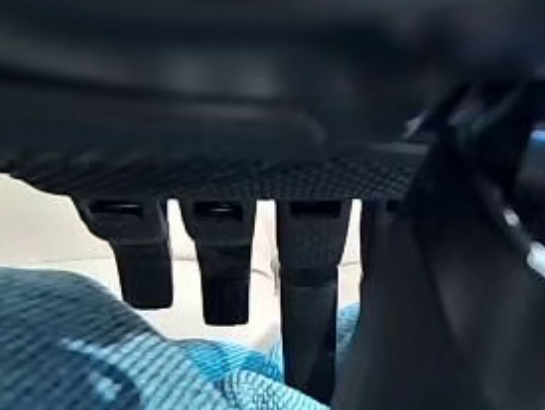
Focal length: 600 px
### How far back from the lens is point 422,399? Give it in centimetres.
approximately 6.1 centimetres

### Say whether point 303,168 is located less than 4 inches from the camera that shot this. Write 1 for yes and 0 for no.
1

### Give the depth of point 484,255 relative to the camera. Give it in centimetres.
approximately 5.7 centimetres

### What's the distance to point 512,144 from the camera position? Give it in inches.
approximately 2.4 inches

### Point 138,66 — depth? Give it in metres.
approximately 0.061 metres

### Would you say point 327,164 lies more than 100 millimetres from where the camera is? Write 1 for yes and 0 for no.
0

